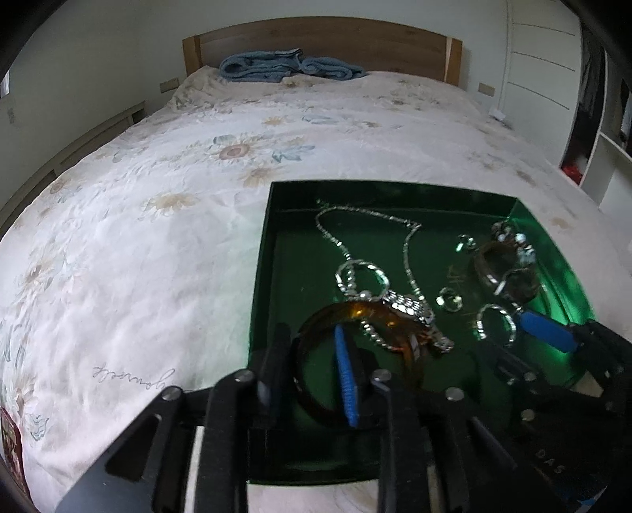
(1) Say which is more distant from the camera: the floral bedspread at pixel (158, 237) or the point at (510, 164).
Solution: The point at (510, 164), it's more distant.
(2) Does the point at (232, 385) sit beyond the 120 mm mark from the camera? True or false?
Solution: false
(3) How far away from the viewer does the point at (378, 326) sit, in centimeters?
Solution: About 14.4 cm from the camera.
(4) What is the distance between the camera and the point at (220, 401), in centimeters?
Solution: Approximately 6.3 cm.
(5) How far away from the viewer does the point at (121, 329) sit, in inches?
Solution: About 5.5 in.
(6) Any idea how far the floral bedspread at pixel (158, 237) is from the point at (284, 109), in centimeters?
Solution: approx 55.5 cm
